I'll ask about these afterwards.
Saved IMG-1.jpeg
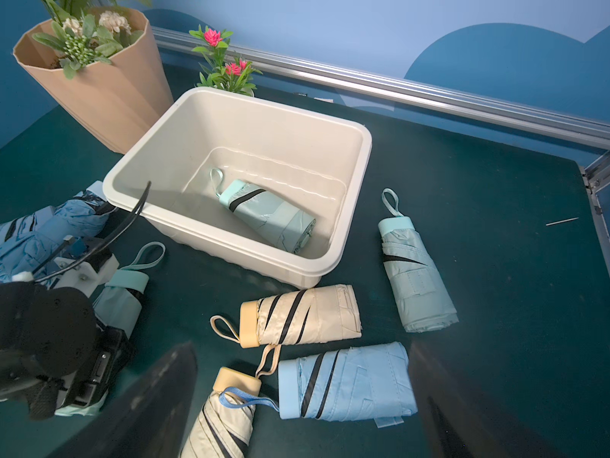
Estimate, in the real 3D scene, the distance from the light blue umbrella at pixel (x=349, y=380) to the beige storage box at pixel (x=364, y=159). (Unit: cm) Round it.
26
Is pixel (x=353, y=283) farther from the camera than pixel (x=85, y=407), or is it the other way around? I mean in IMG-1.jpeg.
pixel (x=353, y=283)
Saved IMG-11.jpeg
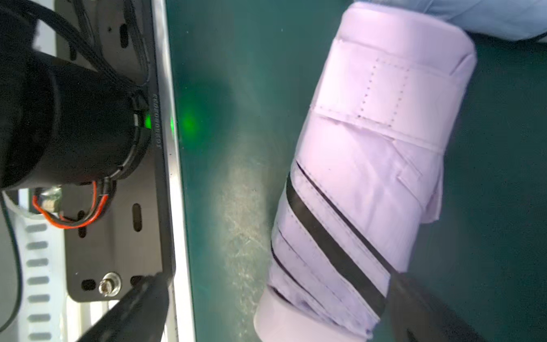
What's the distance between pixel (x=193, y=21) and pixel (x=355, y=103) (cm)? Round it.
12
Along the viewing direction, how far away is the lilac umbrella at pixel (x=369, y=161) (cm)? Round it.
12
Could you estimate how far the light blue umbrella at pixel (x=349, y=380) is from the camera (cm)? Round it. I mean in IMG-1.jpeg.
31
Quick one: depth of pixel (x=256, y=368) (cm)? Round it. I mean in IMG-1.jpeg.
34
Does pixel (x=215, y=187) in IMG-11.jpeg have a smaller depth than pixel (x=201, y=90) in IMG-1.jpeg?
Yep
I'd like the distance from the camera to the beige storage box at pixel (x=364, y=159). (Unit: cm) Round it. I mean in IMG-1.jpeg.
34
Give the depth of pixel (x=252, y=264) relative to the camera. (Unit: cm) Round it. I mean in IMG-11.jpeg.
17
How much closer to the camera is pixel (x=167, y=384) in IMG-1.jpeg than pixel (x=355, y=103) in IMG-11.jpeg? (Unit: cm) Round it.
4
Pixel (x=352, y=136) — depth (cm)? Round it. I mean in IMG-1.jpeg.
36
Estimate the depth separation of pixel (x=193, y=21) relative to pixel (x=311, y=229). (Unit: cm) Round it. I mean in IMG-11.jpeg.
5
